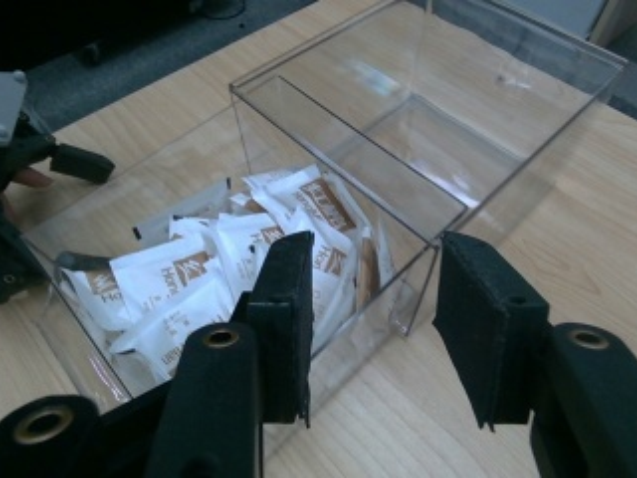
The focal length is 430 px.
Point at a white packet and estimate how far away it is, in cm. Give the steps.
Pixel: (154, 271)
Opposite edges: (122, 290), (209, 257)
Apparent span = sqrt((209 - 122)^2 + (290 - 257)^2) = 93 px
True span ≈ 4.7 cm
Depth = focal length * true span / apparent span = 430 * 4.7 / 93 = 21.7 cm
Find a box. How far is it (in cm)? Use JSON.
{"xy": [426, 102], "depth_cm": 40.4}
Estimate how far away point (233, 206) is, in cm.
29.0
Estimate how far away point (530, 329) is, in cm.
7.3
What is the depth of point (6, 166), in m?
0.279
